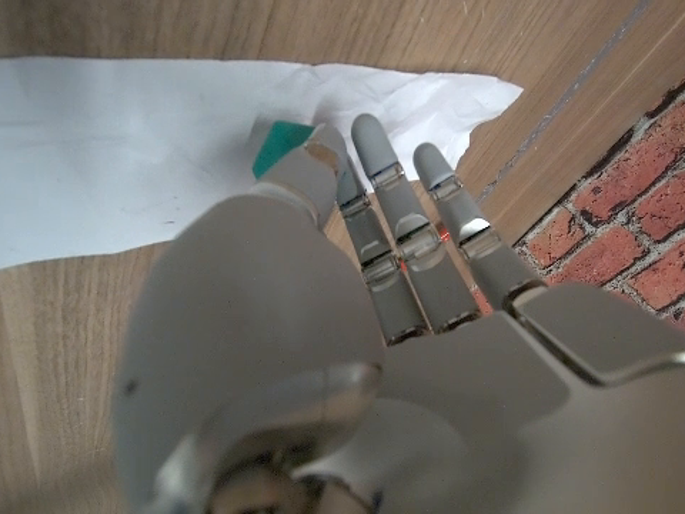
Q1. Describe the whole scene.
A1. A grey jointed robot hand fills much of the view above a wood-grain surface. A wrinkled white sheet lies across the surface, with a small green item by the fingertips. Red brickwork with grey mortar is visible on the right.

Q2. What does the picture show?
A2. A grey robotic hand reaches over a wooden surface with a crumpled white sheet on it, and a small green item is near its fingers.

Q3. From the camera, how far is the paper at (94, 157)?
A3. 13.5 cm

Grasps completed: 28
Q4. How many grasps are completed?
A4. 28 grasps have been completed.

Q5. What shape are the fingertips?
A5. Rounded

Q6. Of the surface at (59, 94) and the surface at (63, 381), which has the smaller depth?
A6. the surface at (59, 94)

